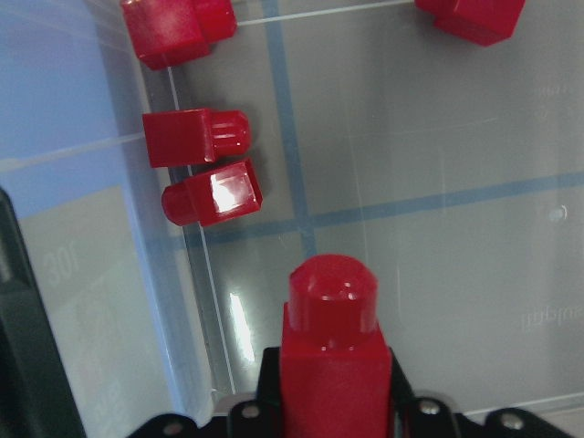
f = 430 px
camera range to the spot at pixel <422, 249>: 31 centimeters
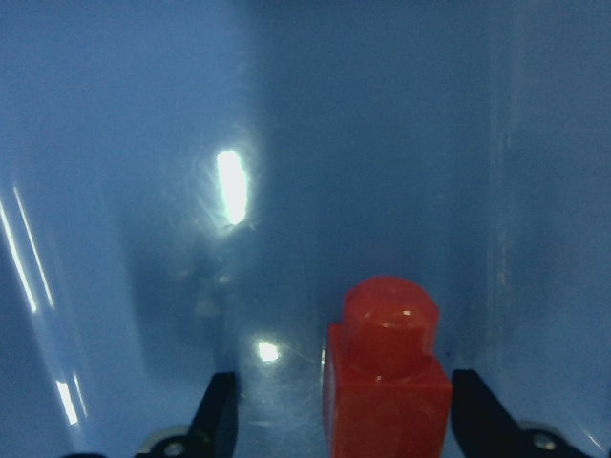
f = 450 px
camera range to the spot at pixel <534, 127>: 14 centimeters
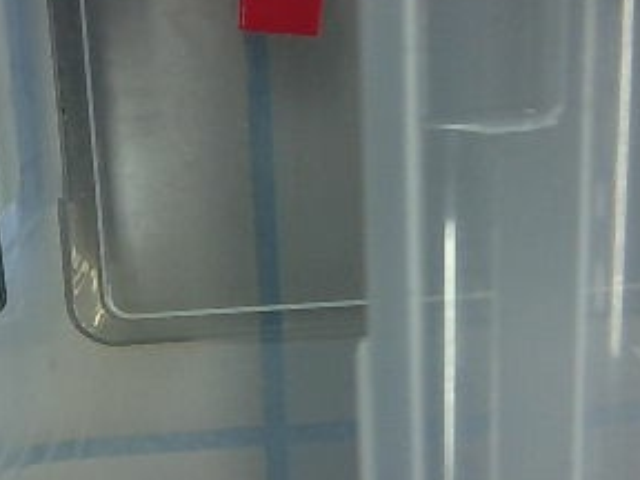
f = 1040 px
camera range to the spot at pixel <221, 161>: 45 centimeters
